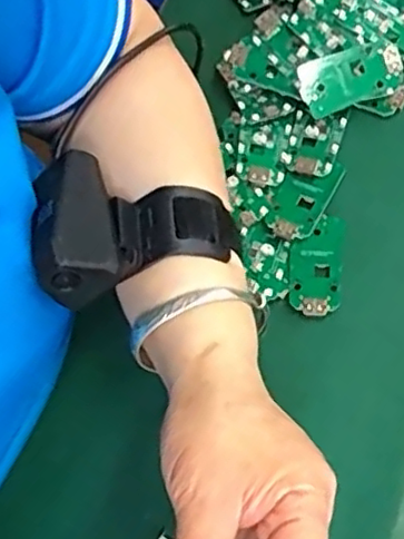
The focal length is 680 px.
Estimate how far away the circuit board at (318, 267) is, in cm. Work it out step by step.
Endpoints: (323, 216), (317, 319)
Actual span ≈ 6.0 cm
Span in pixels = √((323 − 317)² + (319 − 216)²) = 103 px
Distance = focal length × actual span / span in pixels = 680 × 6.0 / 103 = 39.6 cm
